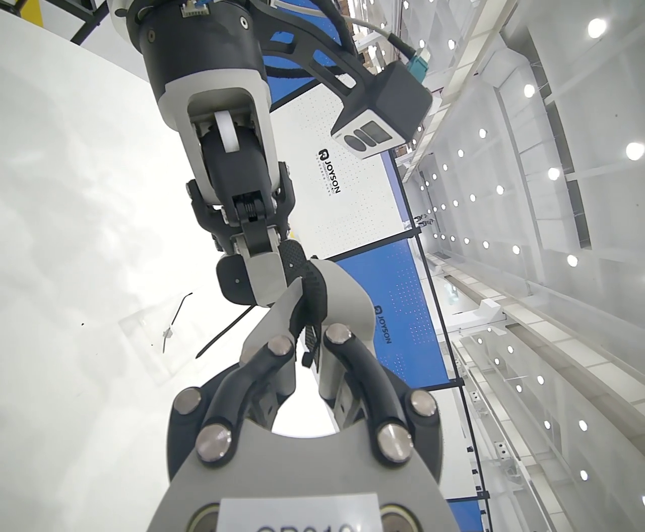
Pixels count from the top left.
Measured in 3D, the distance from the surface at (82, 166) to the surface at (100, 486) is 32.6 cm.
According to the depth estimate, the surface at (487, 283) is 465.3 cm from the camera.
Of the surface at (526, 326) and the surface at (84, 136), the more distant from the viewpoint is the surface at (526, 326).
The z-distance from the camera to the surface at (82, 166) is 26.9 cm.
